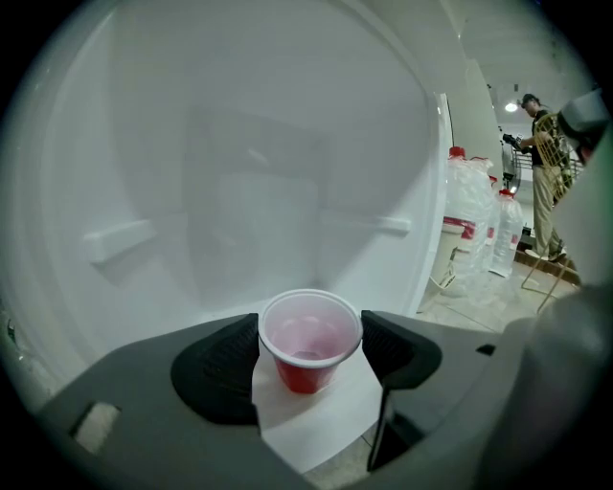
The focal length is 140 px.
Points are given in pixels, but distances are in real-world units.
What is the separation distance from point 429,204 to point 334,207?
0.13 metres

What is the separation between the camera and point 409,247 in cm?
14.4

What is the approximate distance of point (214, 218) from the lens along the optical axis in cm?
15.0

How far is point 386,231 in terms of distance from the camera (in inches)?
6.37

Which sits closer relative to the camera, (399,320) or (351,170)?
(399,320)

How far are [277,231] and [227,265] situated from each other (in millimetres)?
82

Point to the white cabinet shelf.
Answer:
(316, 422)

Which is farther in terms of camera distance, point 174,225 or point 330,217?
point 330,217

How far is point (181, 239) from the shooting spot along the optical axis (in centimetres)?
13.3

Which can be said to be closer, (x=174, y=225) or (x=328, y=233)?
(x=174, y=225)

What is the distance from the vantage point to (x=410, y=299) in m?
0.15

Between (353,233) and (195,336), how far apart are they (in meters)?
0.20

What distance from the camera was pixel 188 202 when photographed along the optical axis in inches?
5.03

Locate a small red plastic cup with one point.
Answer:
[308,344]

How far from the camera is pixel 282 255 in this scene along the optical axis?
21.7cm

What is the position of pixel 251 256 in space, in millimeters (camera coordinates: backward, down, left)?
(-190, 17, 79)

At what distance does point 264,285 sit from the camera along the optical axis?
0.701ft

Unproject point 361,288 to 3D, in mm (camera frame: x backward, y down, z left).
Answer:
(-204, 67, -78)

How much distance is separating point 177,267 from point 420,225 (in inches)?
10.89
